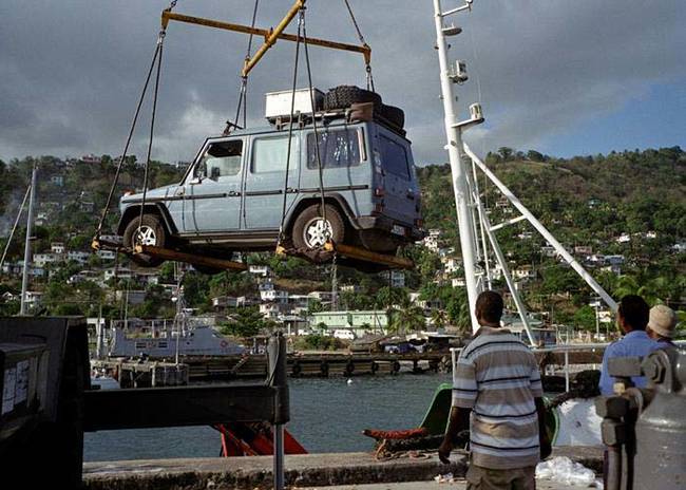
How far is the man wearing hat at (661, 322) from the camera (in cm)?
382.4
